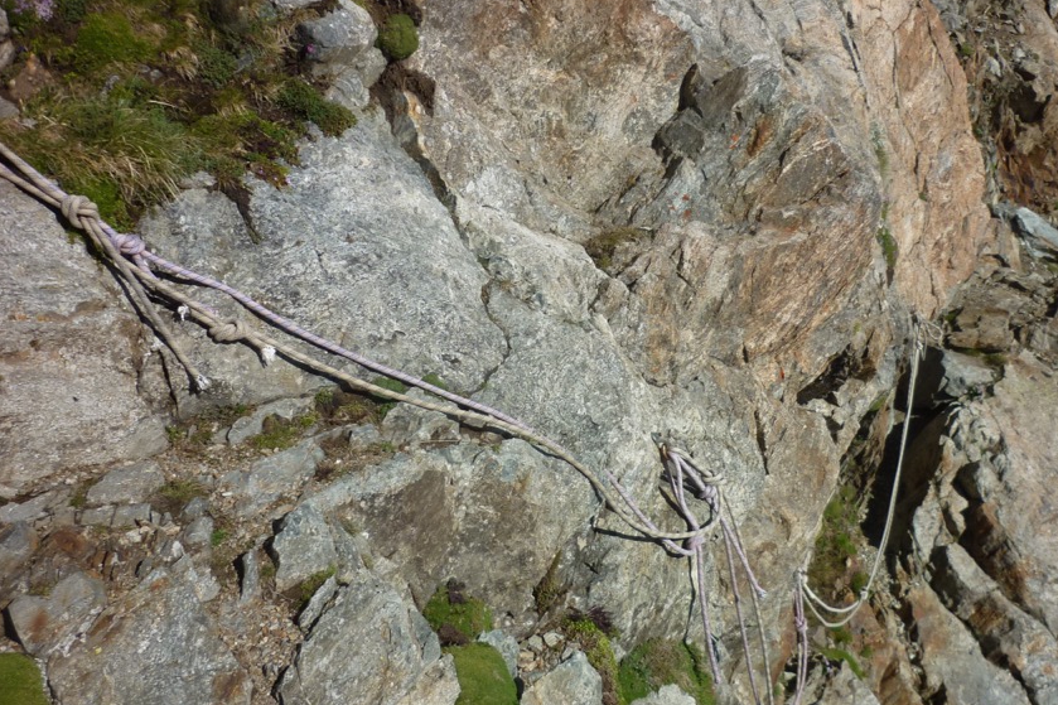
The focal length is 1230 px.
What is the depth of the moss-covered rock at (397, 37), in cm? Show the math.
Endpoints: (398, 12), (397, 61)
True span ≈ 9.3 cm
Apparent span = √((398 - 397)² + (61 - 12)²) = 49 px
Depth = focal length × true span / apparent span = 1230 × 9.3 / 49 = 233.4 cm
